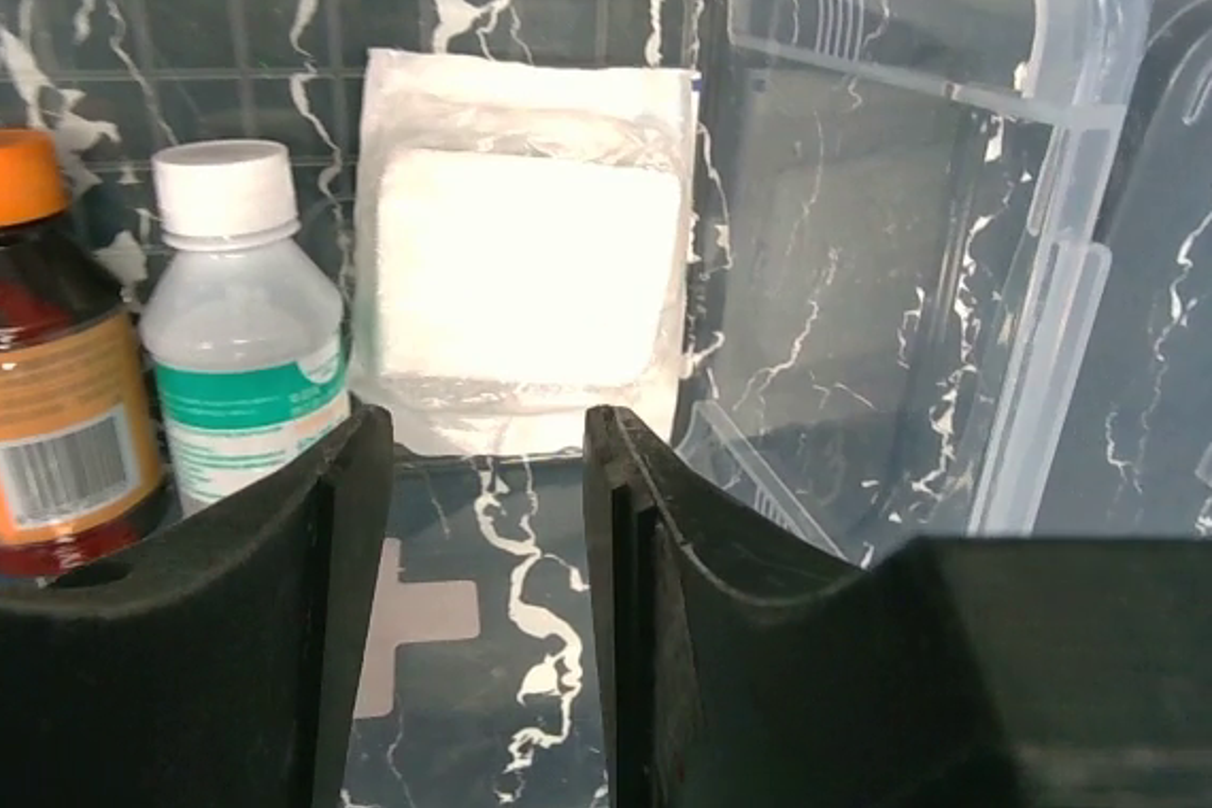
The real width of the white packet is roughly 8.6 cm.
The white packet has a depth from the camera of 20.6 cm.
